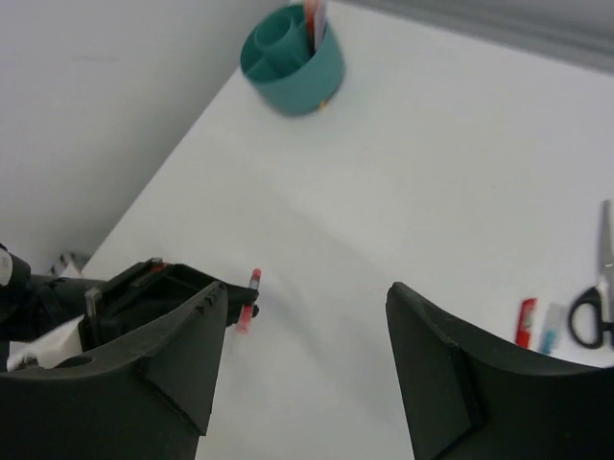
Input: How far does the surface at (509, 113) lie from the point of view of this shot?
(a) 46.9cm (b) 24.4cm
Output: a
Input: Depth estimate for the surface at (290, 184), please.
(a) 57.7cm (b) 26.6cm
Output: a
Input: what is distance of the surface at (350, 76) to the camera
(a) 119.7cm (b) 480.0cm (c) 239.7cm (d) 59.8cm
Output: d
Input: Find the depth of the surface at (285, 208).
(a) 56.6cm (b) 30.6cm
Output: a
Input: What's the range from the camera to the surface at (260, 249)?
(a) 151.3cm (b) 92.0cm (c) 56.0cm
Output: c
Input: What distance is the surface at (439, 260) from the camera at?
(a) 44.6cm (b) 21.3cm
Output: a
